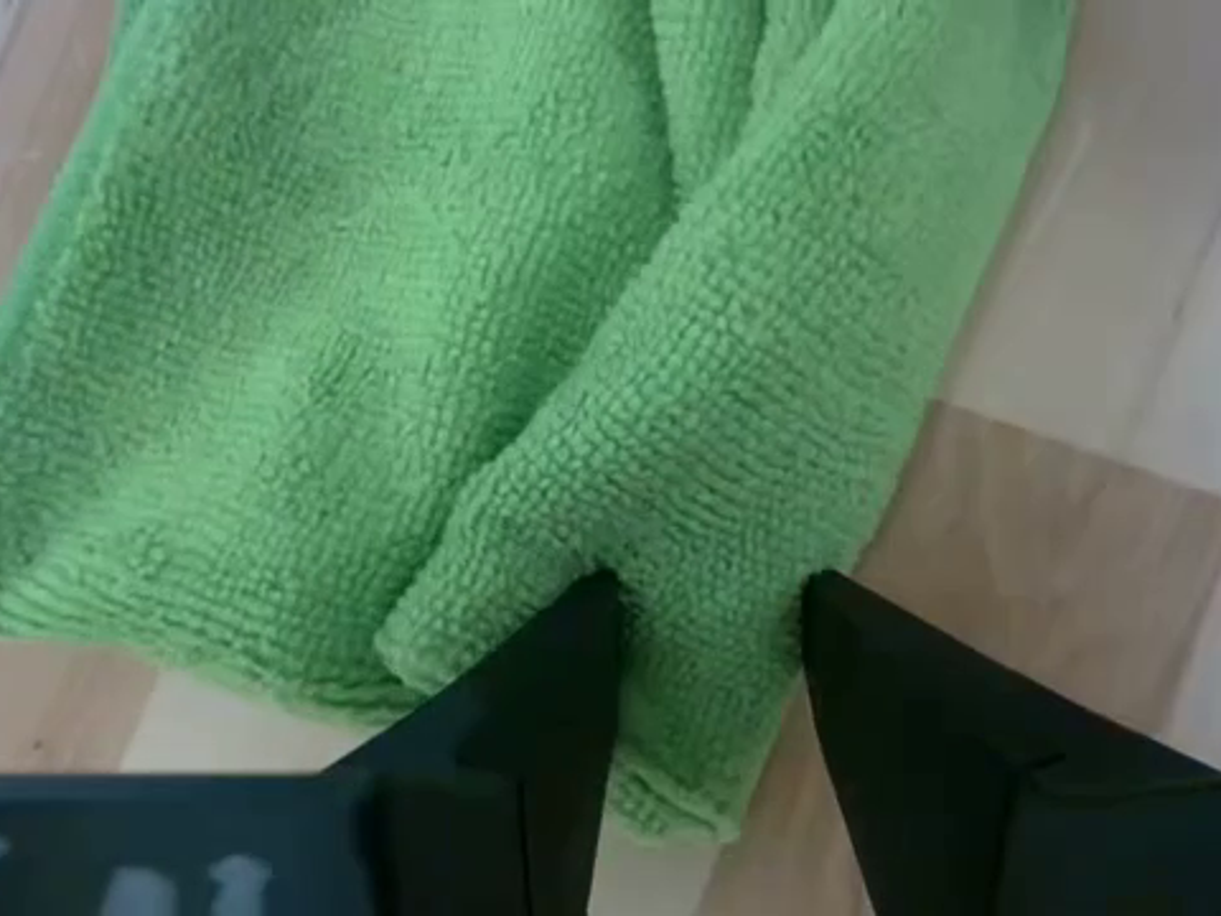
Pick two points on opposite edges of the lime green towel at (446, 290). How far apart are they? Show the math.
True size ≈ 12.4 cm
Endpoints: (65, 173), (911, 434)
Size in pixels = √((911 - 65)² + (434 - 173)²) = 885 px
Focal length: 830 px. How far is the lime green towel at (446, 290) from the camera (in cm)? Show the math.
Depth = focal length · true size / size in pixels = 830 · 12.4 / 885 = 11.6 cm
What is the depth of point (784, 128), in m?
0.096
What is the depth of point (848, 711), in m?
0.087
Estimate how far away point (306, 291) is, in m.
0.122
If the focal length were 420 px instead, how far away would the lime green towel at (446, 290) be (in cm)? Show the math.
Depth = focal length · true size / size in pixels = 420 · 12.4 / 885 = 5.9 cm
